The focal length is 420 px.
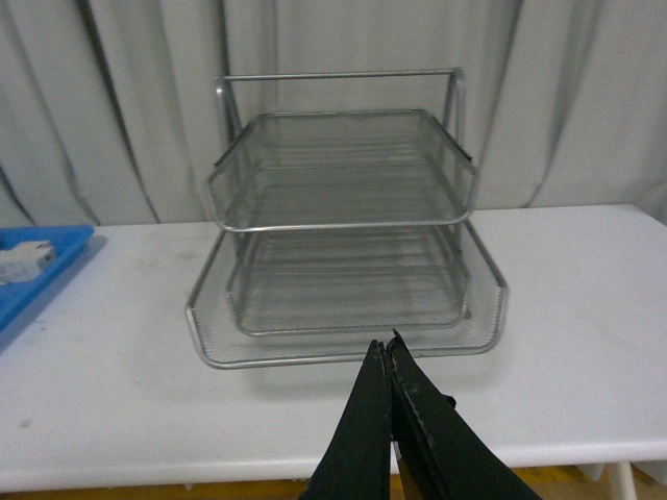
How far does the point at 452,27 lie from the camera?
58.4 centimetres

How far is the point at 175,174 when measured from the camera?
0.678 metres

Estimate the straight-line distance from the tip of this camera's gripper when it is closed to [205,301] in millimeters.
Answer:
284

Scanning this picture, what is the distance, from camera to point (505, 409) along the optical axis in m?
0.395

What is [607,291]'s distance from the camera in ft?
1.775

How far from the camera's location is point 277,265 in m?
0.602

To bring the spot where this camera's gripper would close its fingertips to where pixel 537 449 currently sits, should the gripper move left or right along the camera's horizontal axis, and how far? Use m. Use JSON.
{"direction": "right", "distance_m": 0.171}

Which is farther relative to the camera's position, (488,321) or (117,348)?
(117,348)

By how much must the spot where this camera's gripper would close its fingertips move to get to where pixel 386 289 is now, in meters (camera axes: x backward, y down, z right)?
(-0.449, 0.023, 0.061)

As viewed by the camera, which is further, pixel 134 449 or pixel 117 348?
pixel 117 348

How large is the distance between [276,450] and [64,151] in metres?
0.583

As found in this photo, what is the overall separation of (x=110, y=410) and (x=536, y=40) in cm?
70.0

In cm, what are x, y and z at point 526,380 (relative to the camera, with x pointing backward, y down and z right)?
(-42.2, 12.9, 19.7)

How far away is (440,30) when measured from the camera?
1.922 ft

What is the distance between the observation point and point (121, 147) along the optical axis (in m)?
0.648

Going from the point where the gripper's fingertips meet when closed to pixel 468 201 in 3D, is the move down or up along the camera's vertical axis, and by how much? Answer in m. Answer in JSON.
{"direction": "up", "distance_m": 0.074}

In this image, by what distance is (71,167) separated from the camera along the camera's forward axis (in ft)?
2.203

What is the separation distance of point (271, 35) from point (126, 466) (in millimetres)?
551

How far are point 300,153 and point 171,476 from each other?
49.0cm

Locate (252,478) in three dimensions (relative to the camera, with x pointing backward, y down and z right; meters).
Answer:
(-0.355, 0.193, -0.070)

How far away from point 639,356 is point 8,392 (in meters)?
0.672

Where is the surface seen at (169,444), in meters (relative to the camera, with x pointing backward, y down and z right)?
(-0.374, 0.172, -0.149)

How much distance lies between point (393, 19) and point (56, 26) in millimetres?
454

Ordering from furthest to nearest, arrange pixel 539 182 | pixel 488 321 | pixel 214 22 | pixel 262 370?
pixel 539 182
pixel 214 22
pixel 262 370
pixel 488 321

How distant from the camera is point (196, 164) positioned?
0.658 metres

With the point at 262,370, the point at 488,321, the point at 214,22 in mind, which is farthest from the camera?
the point at 214,22

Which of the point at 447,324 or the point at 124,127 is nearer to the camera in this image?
the point at 447,324
